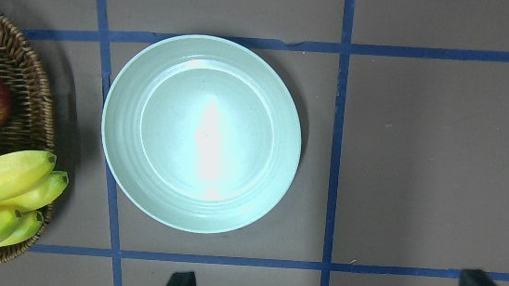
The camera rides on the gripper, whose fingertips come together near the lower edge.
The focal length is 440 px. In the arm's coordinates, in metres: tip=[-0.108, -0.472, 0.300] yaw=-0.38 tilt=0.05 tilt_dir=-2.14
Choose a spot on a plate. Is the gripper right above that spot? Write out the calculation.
Plate: at (202, 126)
Going straight down, the gripper lands at: (315, 139)
Gap right in the picture ~ -0.116 m
Gap up in the picture ~ 0.015 m
Picture right, in the arm's axes = (cos(yaw), sin(yaw)) = (cos(-0.38), sin(-0.38)) = (0.929, -0.371)
Picture up, in the arm's axes = (-sin(yaw), cos(yaw)) = (0.371, 0.929)
Move = gap right * picture right + gap up * picture up = -0.116 * (0.929, -0.371) + 0.015 * (0.371, 0.929) = (-0.102, 0.057) m
New position = tip + move = (-0.108, -0.472) + (-0.102, 0.057) = (-0.210, -0.415) m
Length of the move = sqrt((-0.102)**2 + 0.057**2) = 0.117 m
Lined up (within 0.02 m)? 0.117 >= 0.02, so no
